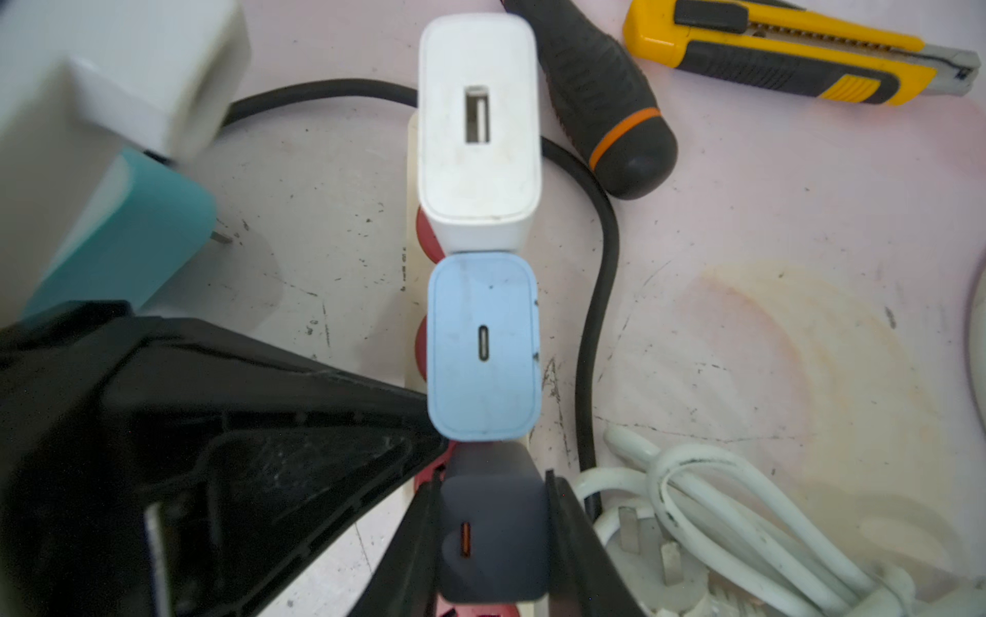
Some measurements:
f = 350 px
**Question:** In the direction the fingers point, how far is the screwdriver ahead of the jaws? In centimeters, please. Answer in JSON.
**Answer:** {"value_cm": 9.8}

**Question:** What's the left/right, up/down, in/out move that gets the jaws onto the yellow utility knife? In centimeters, please. Answer in JSON. Count left and up and forward as positive.
**Answer:** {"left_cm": -13.4, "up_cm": 11.2, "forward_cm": 12.4}

**Question:** I'm the arm. In my wrist camera, how far is the screwdriver above or below where I'm pointing? In centimeters, please. Answer in JSON. Count up as positive.
**Answer:** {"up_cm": 9.3}

**Question:** Looking at the gripper, is the screwdriver off to its left or its right? Answer in JSON.
**Answer:** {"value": "right"}

